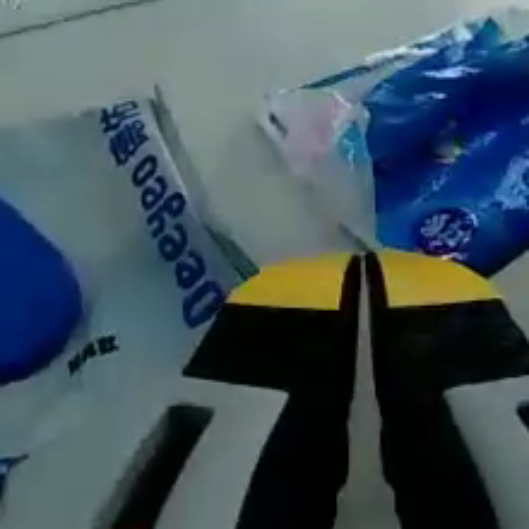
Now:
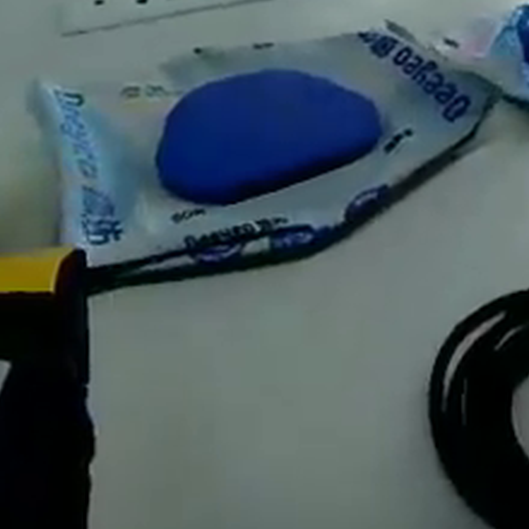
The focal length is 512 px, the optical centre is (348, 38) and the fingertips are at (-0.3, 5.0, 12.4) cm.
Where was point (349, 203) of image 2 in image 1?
out of view
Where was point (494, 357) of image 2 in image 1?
out of view
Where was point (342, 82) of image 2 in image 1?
[39, 222]
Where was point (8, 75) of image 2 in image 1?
out of view
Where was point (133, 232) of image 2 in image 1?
out of view
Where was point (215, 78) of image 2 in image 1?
out of view
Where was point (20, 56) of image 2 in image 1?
out of view
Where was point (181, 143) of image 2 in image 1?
out of view
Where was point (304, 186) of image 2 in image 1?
out of view
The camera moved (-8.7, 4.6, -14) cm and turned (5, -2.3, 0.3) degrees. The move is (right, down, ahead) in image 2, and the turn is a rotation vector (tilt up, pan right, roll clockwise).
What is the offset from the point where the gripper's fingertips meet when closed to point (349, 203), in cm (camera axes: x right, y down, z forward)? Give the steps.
Same point in image 1: out of view, so can't triangulate
Depth by eye ≈ 19.9 cm
Right of the camera ≈ 0.1 cm
Down from the camera ≈ 6.7 cm
From the fingertips = (right, down, depth) − fingertips = (0.1, 6.7, 19.9) − (-0.3, 5.0, 12.4) = (0.4, 1.7, 7.5) cm
Between the fingers? no
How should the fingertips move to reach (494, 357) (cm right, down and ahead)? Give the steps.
Same point in image 1: out of view, so can't triangulate
Depth by eye ≈ 14.3 cm
Right of the camera ≈ 4.9 cm
Down from the camera ≈ 10.7 cm
From the fingertips = (right, down, depth) − fingertips = (4.9, 10.7, 14.3) − (-0.3, 5.0, 12.4) = (5.2, 5.7, 1.9) cm
Between the fingers? no
